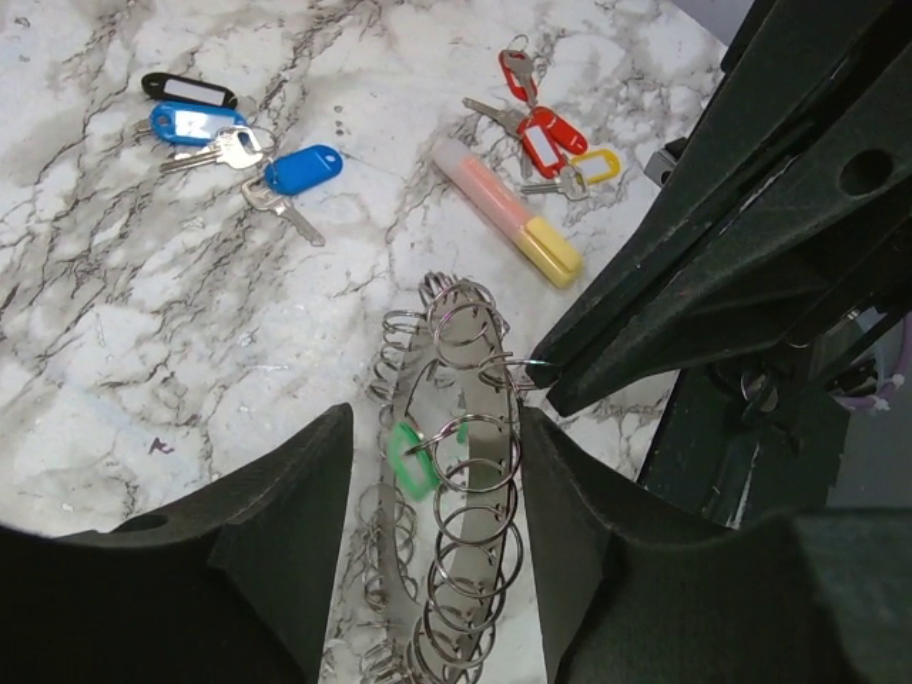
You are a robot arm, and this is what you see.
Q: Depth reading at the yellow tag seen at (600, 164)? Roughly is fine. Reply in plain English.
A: The distance from the camera to the yellow tag seen at (600, 164) is 16 inches.
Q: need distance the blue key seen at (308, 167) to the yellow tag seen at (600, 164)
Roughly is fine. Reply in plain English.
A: The yellow tag seen at (600, 164) lies at a distance from the blue key seen at (308, 167) of about 8 inches.
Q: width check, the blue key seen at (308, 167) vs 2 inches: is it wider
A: nope
